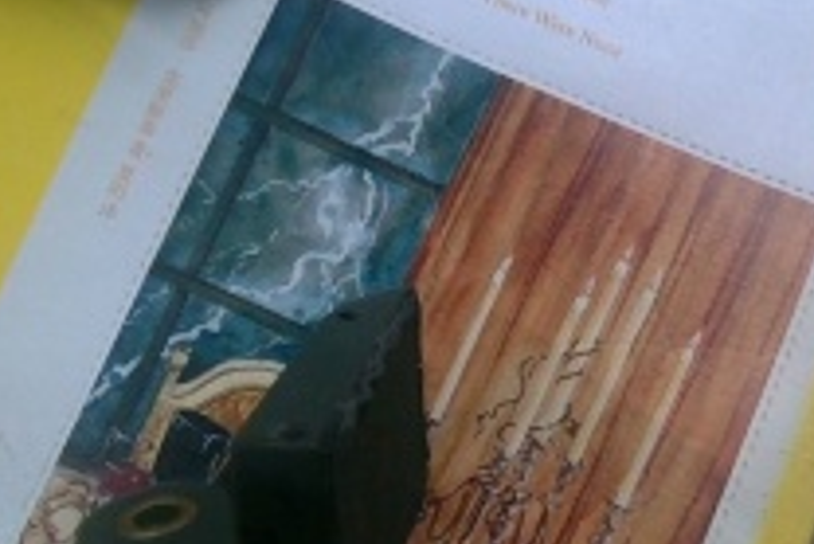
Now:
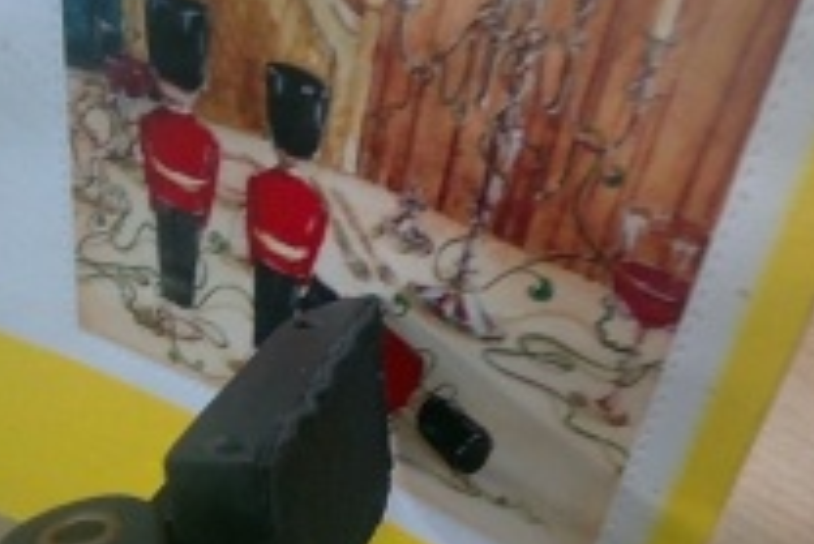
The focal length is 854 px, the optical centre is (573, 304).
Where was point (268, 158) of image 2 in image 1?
moved
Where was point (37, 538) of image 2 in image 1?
on the gripper
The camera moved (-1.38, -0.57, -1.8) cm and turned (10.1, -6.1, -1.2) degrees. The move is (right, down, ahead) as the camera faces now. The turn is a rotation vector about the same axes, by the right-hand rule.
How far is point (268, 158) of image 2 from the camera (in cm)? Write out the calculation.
In image 1: it moved, so can't triangulate
Depth ~ 11.6 cm
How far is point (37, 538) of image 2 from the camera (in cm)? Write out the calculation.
In image 1: it moves with the camera, so can't triangulate
Depth ~ 6.6 cm
